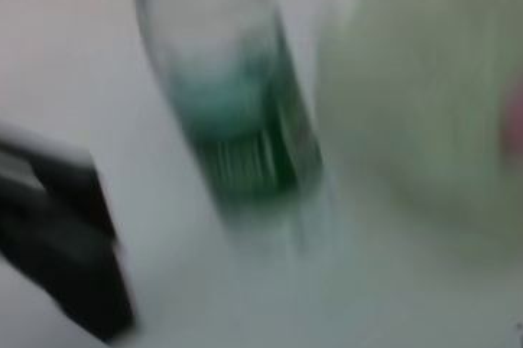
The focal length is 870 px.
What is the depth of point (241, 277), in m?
0.458
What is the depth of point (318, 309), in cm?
42.9
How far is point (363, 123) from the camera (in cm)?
45.3
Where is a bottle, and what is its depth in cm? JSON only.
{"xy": [210, 23], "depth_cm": 35.7}
